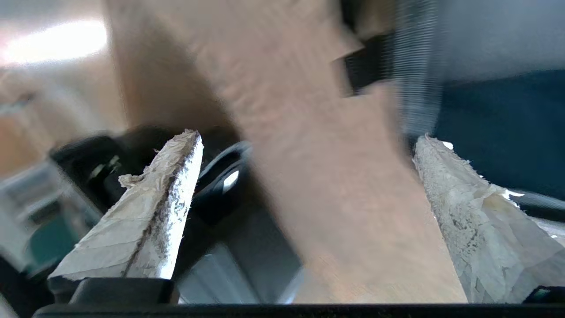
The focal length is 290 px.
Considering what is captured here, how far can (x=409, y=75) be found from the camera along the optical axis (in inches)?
11.07

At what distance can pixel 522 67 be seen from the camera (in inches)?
8.88

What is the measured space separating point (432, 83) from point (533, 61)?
0.075m

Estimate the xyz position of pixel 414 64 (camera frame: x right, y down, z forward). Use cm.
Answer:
(12.7, -9.3, 27.5)

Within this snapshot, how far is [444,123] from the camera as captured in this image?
28.3 cm

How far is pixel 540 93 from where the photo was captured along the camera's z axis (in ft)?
0.745

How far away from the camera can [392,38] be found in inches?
11.23

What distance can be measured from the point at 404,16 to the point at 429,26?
2.4 centimetres

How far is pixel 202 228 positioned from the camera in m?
0.379

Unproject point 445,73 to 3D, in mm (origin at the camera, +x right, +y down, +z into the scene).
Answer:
(151, -81, 263)

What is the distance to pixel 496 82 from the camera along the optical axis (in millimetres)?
242

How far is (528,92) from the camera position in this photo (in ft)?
0.759

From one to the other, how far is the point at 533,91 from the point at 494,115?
0.109 ft

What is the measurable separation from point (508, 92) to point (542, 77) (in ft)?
0.077

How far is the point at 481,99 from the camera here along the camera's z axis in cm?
25.6

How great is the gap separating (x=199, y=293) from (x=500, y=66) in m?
0.383

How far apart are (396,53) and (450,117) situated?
0.272ft

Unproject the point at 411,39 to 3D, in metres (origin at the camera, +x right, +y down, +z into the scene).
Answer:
(0.119, -0.113, 0.264)
